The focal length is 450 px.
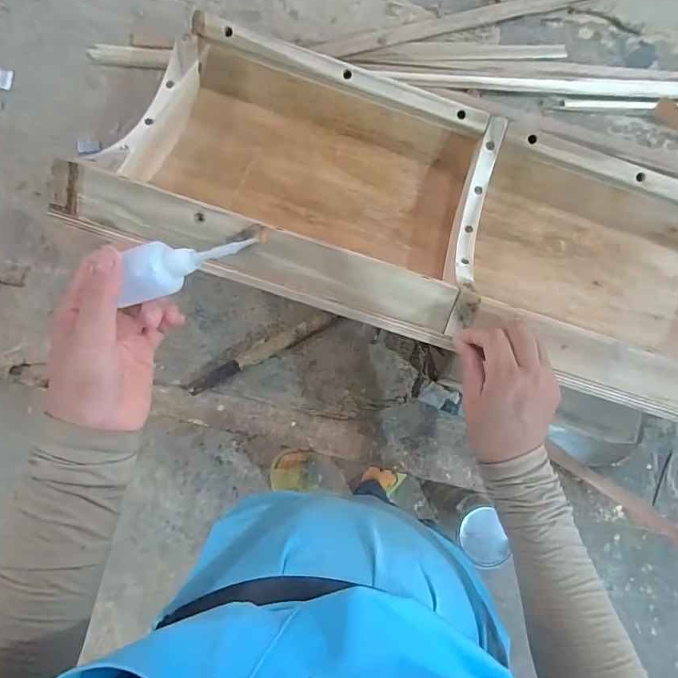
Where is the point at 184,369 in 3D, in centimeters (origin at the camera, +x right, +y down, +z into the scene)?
(-16.5, 3.6, 50.3)

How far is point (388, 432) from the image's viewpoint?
500 millimetres

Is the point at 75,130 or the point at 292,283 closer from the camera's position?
the point at 292,283

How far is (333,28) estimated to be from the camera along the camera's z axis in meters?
0.58

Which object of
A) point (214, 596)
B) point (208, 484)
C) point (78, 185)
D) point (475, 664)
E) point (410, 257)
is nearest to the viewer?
point (475, 664)

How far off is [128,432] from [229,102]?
1.344 feet

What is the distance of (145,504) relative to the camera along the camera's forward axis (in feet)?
4.16

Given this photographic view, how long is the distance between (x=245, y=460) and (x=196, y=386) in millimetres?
865

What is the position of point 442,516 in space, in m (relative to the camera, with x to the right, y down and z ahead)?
(0.309, 0.524, 1.272)

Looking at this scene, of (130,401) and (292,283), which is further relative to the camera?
(292,283)

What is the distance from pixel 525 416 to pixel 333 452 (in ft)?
0.76

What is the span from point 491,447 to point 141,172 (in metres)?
0.43

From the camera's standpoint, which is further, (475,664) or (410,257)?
(410,257)

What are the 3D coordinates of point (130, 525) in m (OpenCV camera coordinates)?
(-0.561, 0.515, 1.251)

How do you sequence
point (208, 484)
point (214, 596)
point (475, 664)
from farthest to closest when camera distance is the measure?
1. point (208, 484)
2. point (214, 596)
3. point (475, 664)

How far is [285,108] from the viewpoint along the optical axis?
1.791ft

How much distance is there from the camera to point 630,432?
0.44m

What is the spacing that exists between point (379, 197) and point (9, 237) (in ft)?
1.34

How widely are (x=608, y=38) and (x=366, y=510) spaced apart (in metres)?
0.69

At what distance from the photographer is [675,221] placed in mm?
533

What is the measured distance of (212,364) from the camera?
0.51 metres

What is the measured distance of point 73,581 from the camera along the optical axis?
28.6 cm

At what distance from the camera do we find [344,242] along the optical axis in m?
0.49
